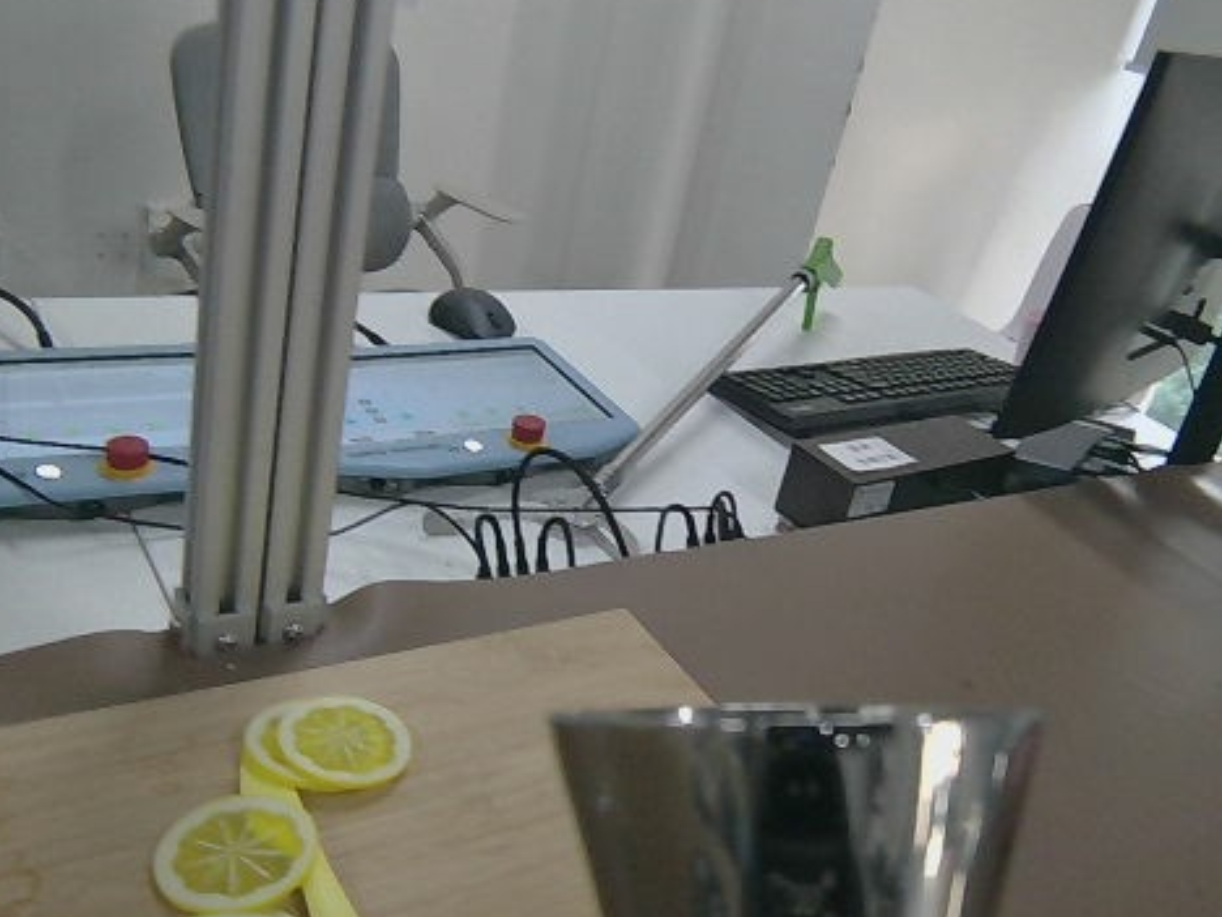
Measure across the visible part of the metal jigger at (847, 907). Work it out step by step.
Actual size ≈ 4.2 cm
Opposite edges: (601, 907), (993, 907)
Size in pixels = 993 - 601 = 392 px
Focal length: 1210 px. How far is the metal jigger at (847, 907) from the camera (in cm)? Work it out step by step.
Depth = focal length × actual size / size in pixels = 1210 × 4.2 / 392 = 13.0 cm
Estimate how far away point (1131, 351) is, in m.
1.09
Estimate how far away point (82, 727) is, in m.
0.51
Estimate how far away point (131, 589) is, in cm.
79.7
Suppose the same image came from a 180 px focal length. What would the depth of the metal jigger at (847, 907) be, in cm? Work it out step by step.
Depth = focal length × actual size / size in pixels = 180 × 4.2 / 392 = 1.9 cm
